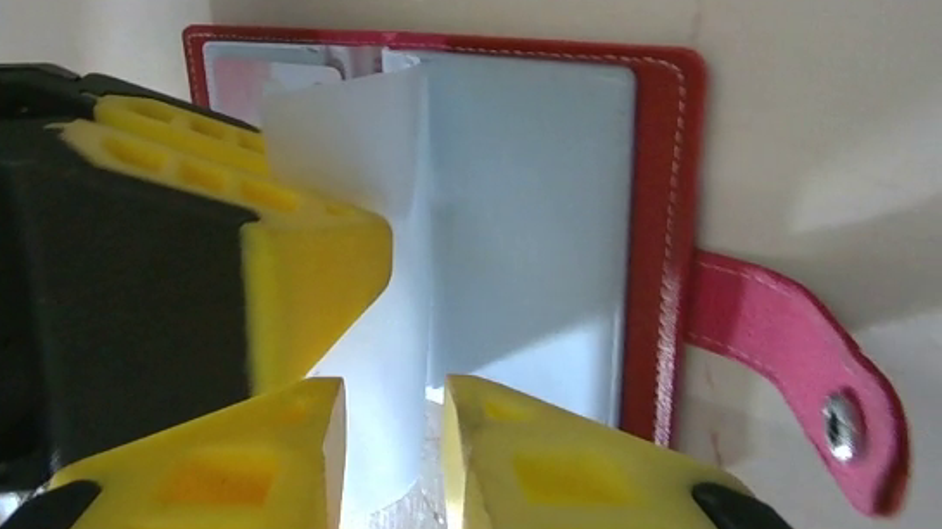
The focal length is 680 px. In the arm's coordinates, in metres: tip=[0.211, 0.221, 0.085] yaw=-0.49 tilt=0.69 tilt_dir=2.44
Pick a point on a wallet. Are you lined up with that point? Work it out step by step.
Wallet: pixel (559, 151)
Going straight down, the gripper lands at: (597, 245)
Offset right in the image ~ -0.010 m
Offset up in the image ~ 0.019 m
Image right, in the arm's axes = (cos(yaw), sin(yaw)) = (cos(-0.49), sin(-0.49)) = (0.882, -0.471)
Image up, in the arm's axes = (-sin(yaw), cos(yaw)) = (0.471, 0.882)
Move = offset right * image right + offset up * image up = -0.010 * (0.882, -0.471) + 0.019 * (0.471, 0.882) = (0.000, 0.021) m
New position = tip + move = (0.211, 0.221) + (0.000, 0.021) = (0.211, 0.242) m
Length of the move = sqrt(0.000**2 + 0.021**2) = 0.021 m
Lined up (within 0.02 m)? 0.021 >= 0.02, so no
